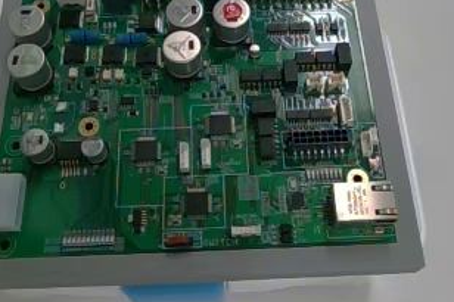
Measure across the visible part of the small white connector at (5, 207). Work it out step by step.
Actual size ≈ 2.4 cm
Edges: (2, 232), (10, 174)
Size in pixels = √((10 − 2)² + (232 − 174)²) = 59 px
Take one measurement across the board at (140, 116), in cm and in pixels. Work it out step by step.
Actual size ≈ 17.0 cm
Edges: (3, 119), (373, 111)
Size in pixels = √((373 − 3)² + (119 − 111)²) = 370 px
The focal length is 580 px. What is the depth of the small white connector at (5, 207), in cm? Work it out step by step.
Distance from the camera = focal length × actual size ÷ size in pixels = 580 × 2.4 ÷ 59 = 23.6 cm
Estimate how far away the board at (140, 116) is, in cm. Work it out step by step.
Distance from the camera = focal length × actual size ÷ size in pixels = 580 × 17.0 ÷ 370 = 26.6 cm
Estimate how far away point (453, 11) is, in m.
0.47
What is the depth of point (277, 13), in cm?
29.1
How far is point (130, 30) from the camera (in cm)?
28.9
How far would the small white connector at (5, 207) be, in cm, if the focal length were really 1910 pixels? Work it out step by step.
Distance from the camera = focal length × actual size ÷ size in pixels = 1910 × 2.4 ÷ 59 = 77.7 cm
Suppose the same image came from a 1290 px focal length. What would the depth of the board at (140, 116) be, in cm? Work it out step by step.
Distance from the camera = focal length × actual size ÷ size in pixels = 1290 × 17.0 ÷ 370 = 59.3 cm
